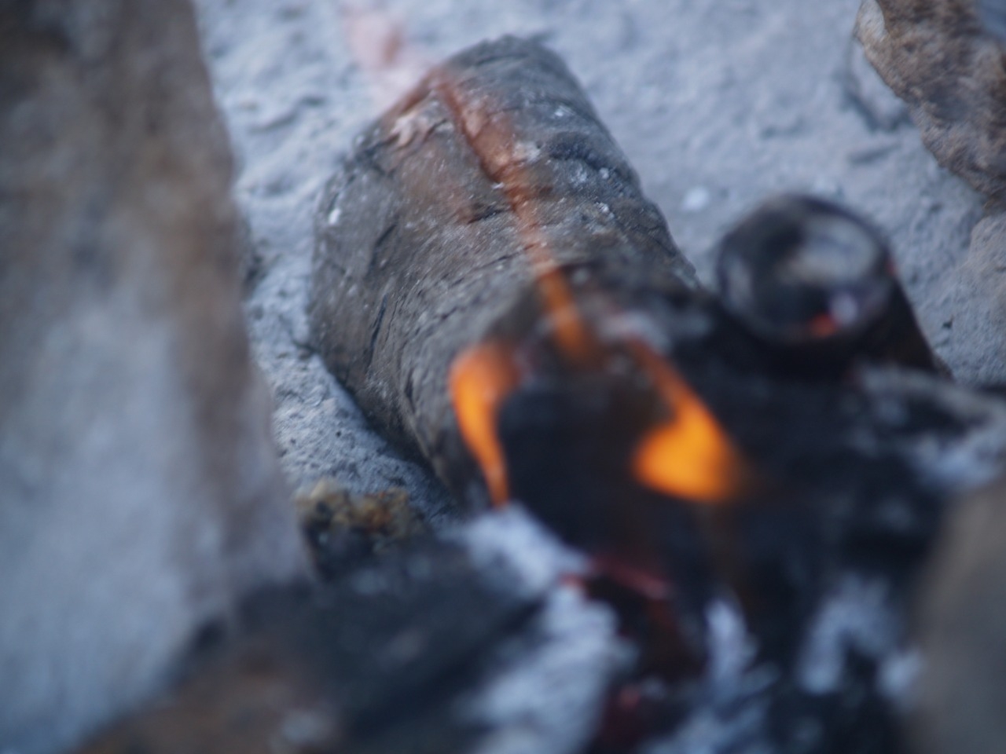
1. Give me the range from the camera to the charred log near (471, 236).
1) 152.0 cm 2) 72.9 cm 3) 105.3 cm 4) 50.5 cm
4
